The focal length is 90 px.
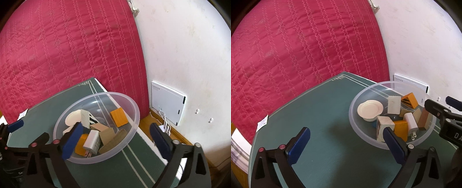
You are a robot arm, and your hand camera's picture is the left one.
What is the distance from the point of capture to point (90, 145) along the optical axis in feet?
0.462

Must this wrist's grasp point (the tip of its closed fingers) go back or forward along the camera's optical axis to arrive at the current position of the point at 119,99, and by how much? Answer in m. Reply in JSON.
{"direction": "forward", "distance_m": 0.140}

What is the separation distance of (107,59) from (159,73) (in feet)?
1.502

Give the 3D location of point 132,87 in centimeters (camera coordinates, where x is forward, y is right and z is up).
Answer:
(83.1, 15.4, 9.6)

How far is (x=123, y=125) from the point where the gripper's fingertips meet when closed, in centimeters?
8.2

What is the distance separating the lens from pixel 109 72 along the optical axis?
27.11 inches

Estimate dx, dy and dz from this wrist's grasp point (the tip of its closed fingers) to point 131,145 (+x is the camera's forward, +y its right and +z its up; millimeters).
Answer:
(27, 29, -56)

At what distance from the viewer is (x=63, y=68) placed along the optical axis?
547 mm

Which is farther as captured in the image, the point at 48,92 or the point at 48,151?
the point at 48,92

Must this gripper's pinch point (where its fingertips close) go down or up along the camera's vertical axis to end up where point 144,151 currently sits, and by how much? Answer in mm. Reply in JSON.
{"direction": "down", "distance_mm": 62}

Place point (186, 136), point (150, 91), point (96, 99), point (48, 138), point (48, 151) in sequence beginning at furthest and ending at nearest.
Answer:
point (150, 91), point (186, 136), point (96, 99), point (48, 138), point (48, 151)

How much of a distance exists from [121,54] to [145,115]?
796 millimetres

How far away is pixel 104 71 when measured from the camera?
2.210 feet

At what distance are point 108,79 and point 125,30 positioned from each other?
0.459 metres

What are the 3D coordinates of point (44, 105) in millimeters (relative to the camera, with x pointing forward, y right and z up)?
(432, -452, -48)

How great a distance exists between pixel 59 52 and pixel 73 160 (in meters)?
0.659

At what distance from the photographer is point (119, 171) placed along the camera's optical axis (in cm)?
11.5

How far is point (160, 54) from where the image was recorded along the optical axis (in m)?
0.583

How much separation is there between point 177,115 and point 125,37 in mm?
801

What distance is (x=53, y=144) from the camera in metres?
0.060

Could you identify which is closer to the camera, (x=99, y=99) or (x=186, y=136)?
(x=99, y=99)

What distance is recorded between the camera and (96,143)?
0.502 ft

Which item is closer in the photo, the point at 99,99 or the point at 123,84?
the point at 99,99

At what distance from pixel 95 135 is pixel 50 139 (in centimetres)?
18.1

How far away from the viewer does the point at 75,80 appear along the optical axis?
613 millimetres

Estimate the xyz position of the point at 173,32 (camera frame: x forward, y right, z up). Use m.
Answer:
(0.377, 0.381, 0.433)

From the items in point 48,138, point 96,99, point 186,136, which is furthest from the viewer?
point 186,136
